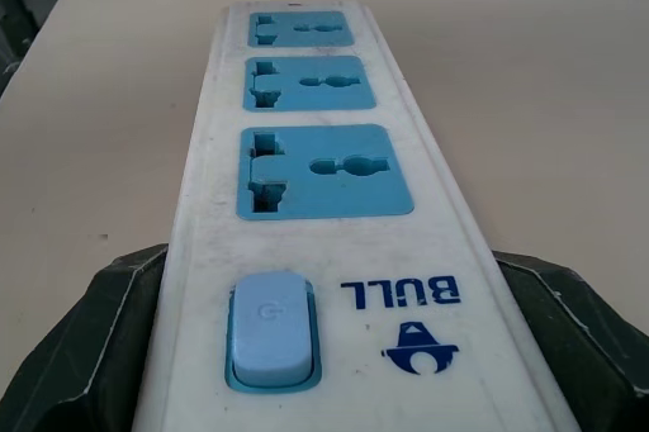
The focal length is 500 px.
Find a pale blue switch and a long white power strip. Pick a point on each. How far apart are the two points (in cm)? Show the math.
Pale blue switch: pixel (271, 337), depth: about 6.6 cm
Long white power strip: pixel (342, 335), depth: about 7.0 cm
Offset in the image plane: about 1.0 cm
Depth offset = 7.0 - 6.6 = 0.4 cm
Distance = sqrt(offset in the image plane^2 + depth offset^2) = sqrt(1.0^2 + 0.4^2) = 1.1 cm
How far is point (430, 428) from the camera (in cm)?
6.0
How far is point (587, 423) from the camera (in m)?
0.063
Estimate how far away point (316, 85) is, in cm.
13.2
